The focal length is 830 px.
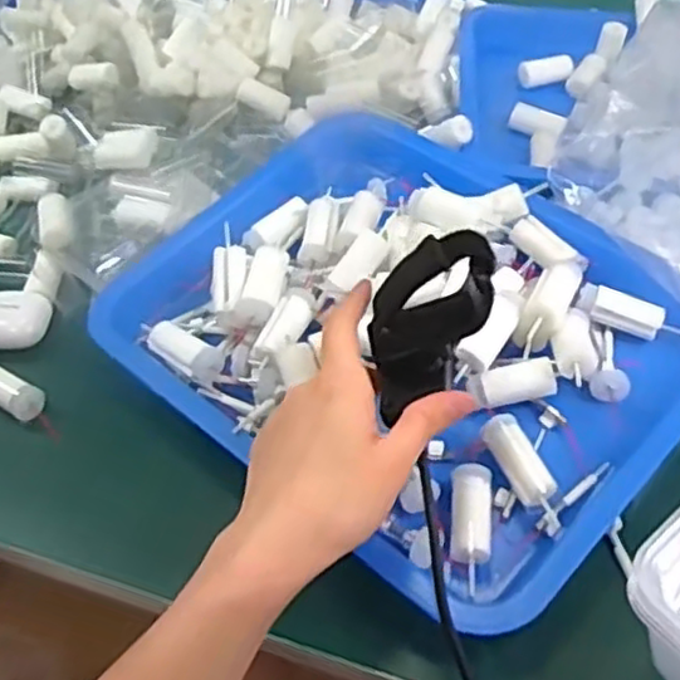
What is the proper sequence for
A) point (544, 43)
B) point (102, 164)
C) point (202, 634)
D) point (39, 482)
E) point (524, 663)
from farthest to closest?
1. point (544, 43)
2. point (102, 164)
3. point (39, 482)
4. point (524, 663)
5. point (202, 634)

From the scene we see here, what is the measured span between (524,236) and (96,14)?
44.5 cm

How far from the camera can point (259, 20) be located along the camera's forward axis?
0.709m

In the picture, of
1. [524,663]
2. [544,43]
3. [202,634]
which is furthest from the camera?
[544,43]

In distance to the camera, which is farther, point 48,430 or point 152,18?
point 152,18

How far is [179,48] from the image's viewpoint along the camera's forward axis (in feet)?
2.205

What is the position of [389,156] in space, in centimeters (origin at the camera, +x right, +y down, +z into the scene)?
(3.5, -13.0, 58.1)

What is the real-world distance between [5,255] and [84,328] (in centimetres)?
11.5

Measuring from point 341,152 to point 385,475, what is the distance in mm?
295

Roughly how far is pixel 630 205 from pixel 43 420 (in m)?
0.407

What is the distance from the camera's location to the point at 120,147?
0.636 m

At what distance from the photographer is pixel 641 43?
0.554 m

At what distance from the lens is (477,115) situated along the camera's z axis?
0.622 metres

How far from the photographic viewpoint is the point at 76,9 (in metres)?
0.733

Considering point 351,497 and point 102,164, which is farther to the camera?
point 102,164

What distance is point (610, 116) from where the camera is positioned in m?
0.571

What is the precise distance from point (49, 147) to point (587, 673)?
1.746 ft

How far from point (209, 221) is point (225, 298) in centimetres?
7.7

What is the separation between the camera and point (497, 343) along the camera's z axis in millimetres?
475

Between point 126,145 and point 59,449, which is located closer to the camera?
point 59,449

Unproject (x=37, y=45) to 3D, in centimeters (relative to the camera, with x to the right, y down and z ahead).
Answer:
(-27.6, -26.9, 74.7)

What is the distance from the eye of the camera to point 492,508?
437 mm

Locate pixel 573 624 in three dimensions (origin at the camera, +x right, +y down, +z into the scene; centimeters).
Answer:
(11.1, 13.5, 39.7)
